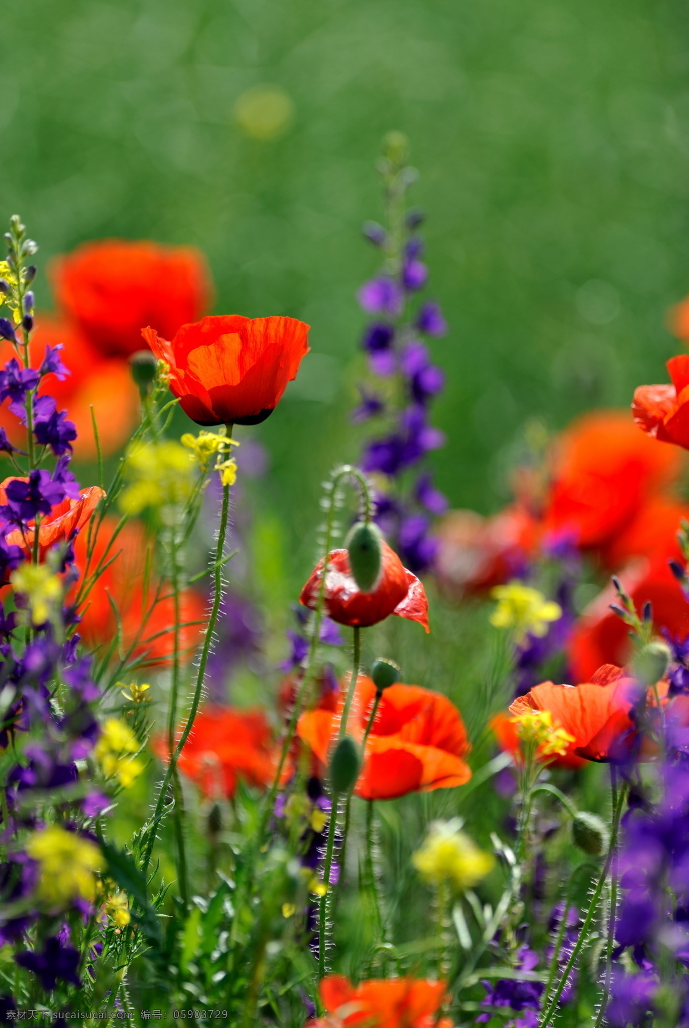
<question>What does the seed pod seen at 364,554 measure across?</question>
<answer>The estimated width of the seed pod seen at 364,554 is 1.1 centimeters.</answer>
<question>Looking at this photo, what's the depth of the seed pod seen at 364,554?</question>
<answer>The depth of the seed pod seen at 364,554 is 57.7 centimeters.</answer>
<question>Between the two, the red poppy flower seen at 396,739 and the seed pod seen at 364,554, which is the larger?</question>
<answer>Between the red poppy flower seen at 396,739 and the seed pod seen at 364,554, the one that would be longer end to end is the red poppy flower.</answer>
